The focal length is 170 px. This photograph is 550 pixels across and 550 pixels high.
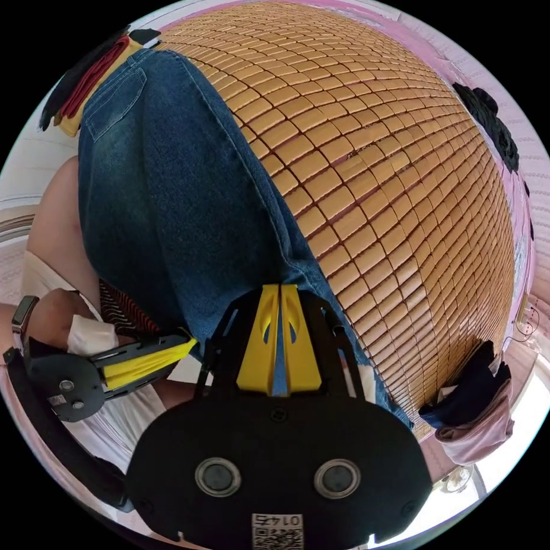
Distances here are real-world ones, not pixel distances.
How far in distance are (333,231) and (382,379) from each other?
30.1 cm

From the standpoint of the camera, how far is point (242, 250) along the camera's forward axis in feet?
0.55

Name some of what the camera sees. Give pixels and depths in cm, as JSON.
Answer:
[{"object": "dark blue jeans", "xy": [172, 219], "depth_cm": 15.8}, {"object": "woven bamboo mat", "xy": [397, 189], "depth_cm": 18.0}]

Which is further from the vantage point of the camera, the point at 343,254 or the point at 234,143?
the point at 343,254

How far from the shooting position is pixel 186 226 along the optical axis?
16.1cm

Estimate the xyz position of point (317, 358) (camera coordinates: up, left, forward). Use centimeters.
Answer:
(-3.7, -1.9, 6.6)

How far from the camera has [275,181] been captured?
0.17 meters

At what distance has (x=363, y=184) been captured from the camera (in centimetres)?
17.7

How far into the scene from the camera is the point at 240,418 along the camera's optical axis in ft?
0.13

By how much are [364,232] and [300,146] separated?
0.439 feet

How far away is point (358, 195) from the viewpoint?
0.18 m

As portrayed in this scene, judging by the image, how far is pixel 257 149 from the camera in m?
0.17

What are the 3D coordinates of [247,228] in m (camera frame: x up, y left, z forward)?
(0.047, 0.028, 0.163)

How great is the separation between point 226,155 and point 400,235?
0.799 feet

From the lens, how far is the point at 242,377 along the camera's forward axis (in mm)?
59

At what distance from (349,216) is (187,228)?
18.7 centimetres
